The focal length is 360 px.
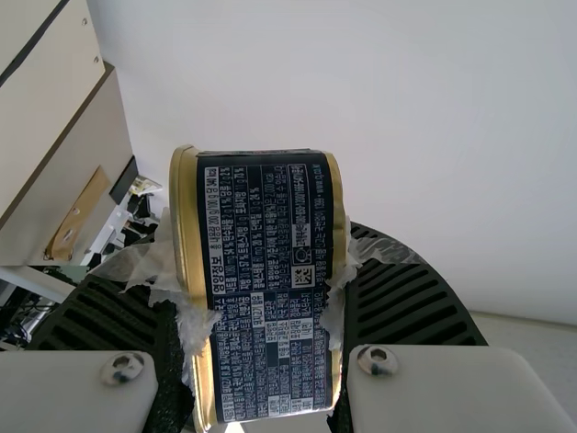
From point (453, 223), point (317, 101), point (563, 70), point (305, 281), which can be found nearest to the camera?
point (305, 281)

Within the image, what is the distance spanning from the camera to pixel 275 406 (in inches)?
4.39

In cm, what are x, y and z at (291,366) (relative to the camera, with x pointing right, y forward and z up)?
(0.1, 10.8, -4.5)

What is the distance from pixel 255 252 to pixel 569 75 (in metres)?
0.602

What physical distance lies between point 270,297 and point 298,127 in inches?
26.65

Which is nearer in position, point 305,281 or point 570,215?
point 305,281

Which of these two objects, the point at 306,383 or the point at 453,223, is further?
the point at 453,223

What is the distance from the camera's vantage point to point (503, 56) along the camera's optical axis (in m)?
0.500

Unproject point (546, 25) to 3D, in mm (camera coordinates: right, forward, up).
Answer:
(334, 453, 247)

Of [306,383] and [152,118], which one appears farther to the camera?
[152,118]

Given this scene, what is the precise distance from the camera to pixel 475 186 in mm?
713

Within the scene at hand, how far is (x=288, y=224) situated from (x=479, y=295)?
113.7cm

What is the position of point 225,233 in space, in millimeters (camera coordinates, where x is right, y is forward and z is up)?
(-17, 96, -5)

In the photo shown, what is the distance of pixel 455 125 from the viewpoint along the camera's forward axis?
620 millimetres

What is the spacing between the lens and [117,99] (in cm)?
85.0

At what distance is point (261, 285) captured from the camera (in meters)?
0.100

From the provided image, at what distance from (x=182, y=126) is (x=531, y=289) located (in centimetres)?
99.2

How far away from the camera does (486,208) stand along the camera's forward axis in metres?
0.751

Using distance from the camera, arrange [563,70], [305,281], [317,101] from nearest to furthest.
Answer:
[305,281] → [563,70] → [317,101]

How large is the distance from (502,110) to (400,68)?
0.177m

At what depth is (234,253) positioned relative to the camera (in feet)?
0.320

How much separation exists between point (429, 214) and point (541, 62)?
0.402 metres

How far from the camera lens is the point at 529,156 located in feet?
2.024
